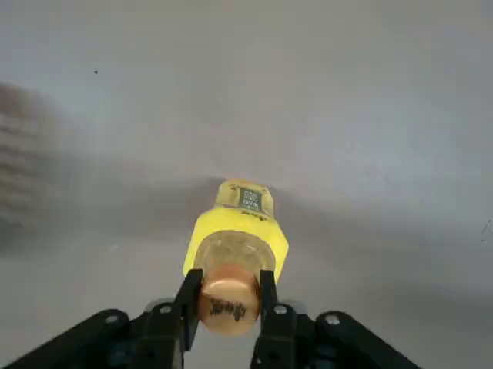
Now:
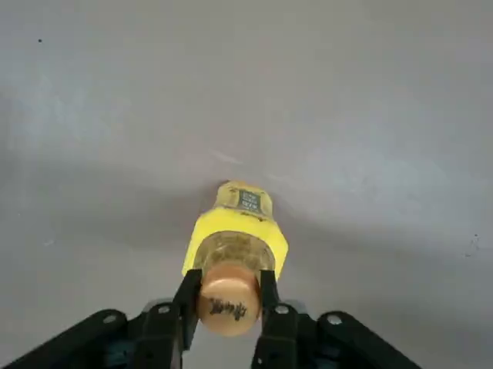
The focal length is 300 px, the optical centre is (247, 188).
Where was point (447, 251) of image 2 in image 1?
[463, 238]
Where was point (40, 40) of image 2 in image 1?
[96, 71]
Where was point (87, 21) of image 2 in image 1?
[136, 52]
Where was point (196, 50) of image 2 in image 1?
[232, 71]
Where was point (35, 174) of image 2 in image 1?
[99, 188]
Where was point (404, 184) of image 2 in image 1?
[422, 180]
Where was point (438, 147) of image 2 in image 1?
[453, 145]
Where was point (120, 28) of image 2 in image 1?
[165, 56]
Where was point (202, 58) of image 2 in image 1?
[238, 78]
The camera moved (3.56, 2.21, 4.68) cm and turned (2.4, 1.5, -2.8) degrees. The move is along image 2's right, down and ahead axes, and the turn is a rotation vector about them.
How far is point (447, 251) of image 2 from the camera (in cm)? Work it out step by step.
Same point in image 1: (463, 238)
Lens distortion: small
Corrected for the turn = (463, 238) rotated by (-2.4, -1.5, 2.8) degrees = (450, 260)
Disparity in y = 260 - 251 = 9 px, too small to triangulate
Depth ≈ 37.6 cm
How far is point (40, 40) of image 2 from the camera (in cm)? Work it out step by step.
Same point in image 1: (96, 71)
Lens distortion: small
Corrected for the turn = (96, 71) rotated by (-2.4, -1.5, 2.8) degrees = (94, 76)
Disparity in x = 94 - 40 = 54 px
Pixels from centre = 94 - 247 = -153 px
Depth = (focal length × move right - pixels from centre × move ahead) / disparity = (300 × 3.56 - (-153) × 4.68) / 54 = (1068 - (-716.04)) / 54 = 1784.04 / 54 = 33.0 cm
